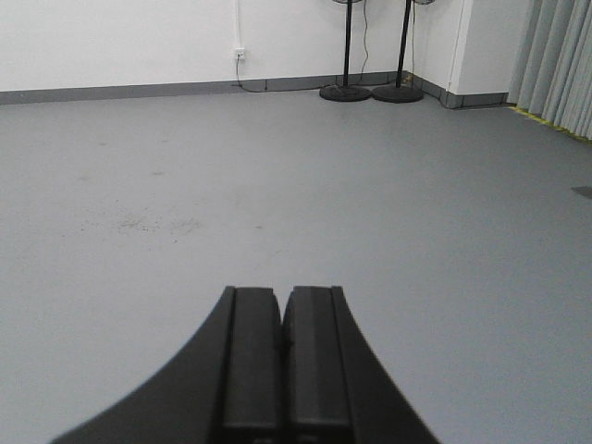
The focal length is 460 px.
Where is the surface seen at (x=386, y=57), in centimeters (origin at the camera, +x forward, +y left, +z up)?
(371.8, -81.3, 118.0)

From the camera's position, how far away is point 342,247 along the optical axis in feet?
5.588

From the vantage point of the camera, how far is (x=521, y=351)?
4.135 ft

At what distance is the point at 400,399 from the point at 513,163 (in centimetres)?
257.6

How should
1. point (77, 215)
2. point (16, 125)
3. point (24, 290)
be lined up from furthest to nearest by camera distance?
point (16, 125), point (77, 215), point (24, 290)

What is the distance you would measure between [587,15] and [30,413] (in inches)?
122.97

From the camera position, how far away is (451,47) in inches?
124.57

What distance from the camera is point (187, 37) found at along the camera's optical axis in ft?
11.036

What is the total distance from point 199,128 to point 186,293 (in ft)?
5.331

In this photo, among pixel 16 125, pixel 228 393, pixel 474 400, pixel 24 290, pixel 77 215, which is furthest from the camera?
pixel 16 125

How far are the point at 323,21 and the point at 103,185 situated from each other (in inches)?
86.00

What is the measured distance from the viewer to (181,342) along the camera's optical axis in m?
1.277

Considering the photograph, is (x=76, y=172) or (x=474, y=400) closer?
(x=474, y=400)

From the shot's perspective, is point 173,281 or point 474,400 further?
point 173,281

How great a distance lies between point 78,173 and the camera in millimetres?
2288

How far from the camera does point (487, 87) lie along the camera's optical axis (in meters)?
3.190

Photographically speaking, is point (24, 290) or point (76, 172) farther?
point (76, 172)

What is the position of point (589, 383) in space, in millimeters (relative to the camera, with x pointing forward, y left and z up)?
(1166, -772, -458)

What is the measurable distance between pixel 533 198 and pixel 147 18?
107.44 inches

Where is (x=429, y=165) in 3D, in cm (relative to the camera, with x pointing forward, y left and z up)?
(237.8, -74.6, 19.8)

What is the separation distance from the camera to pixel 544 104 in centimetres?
297.7

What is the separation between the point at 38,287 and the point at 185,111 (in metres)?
1.912

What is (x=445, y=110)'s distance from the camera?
319.7 cm
